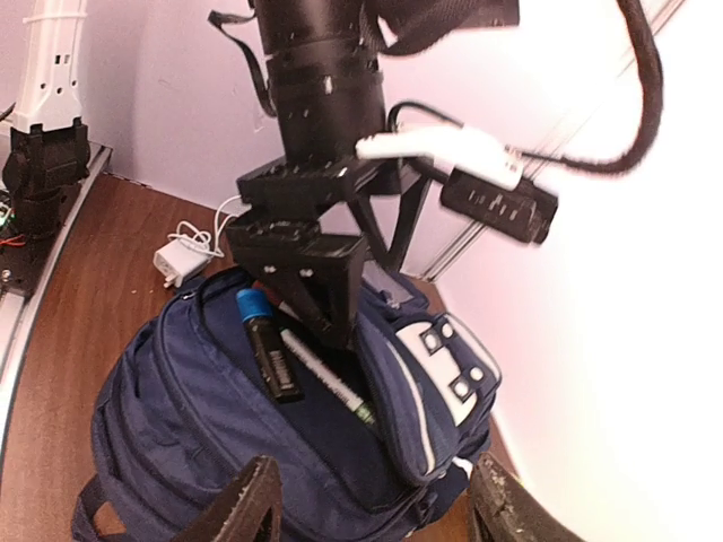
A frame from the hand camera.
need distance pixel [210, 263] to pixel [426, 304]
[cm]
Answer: 29.7
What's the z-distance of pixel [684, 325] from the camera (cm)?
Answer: 44.4
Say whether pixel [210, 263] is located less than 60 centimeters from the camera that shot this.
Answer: yep
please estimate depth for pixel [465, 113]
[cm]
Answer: 63.2
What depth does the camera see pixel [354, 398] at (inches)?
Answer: 10.2
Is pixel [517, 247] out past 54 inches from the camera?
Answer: nope
